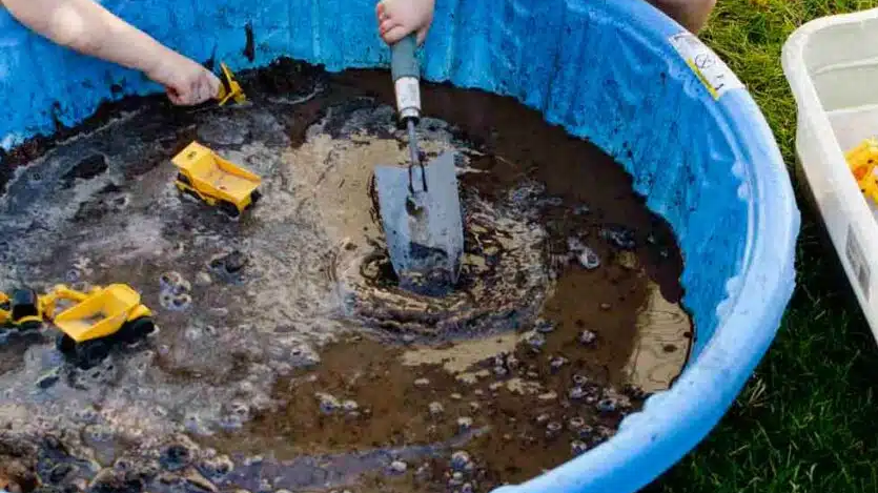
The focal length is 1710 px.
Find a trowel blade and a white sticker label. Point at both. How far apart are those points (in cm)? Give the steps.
Trowel blade: at (422, 225), depth ≈ 189.3 cm
White sticker label: at (706, 64), depth ≈ 187.0 cm
Difference in the image plane ≈ 35.7 cm
Depth difference = 189.3 − 187.0 = 2.3 cm
Distance = √(difference in the image plane² + depth difference²) = √(35.7² + 2.3²) = 35.8 cm
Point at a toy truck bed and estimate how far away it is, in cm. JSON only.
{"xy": [98, 314], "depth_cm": 178.9}
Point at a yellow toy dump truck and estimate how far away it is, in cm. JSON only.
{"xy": [98, 321], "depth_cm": 177.5}
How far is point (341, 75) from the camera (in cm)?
216.7
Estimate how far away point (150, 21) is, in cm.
206.2
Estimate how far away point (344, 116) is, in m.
2.103
